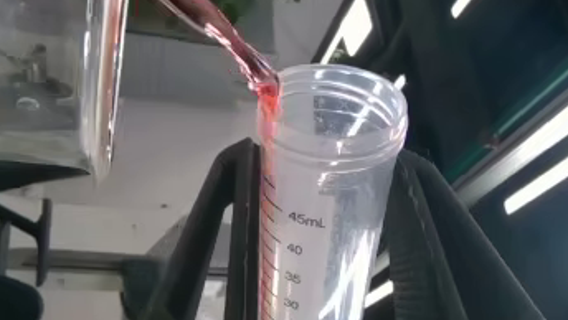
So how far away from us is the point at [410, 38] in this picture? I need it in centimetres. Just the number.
409.7
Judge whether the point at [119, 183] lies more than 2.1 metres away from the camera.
Yes.
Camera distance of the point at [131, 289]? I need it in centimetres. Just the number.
179.6
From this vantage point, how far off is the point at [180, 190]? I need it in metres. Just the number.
3.472
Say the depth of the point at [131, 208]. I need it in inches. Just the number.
74.6
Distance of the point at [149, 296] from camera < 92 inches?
Yes.
